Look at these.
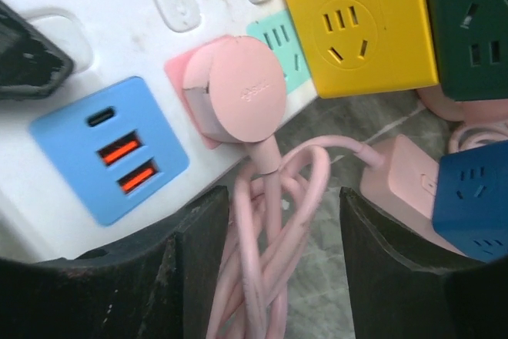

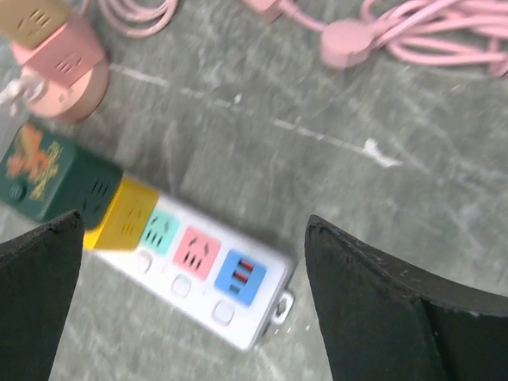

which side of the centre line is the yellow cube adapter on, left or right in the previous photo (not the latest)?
right
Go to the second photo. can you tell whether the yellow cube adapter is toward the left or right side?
left
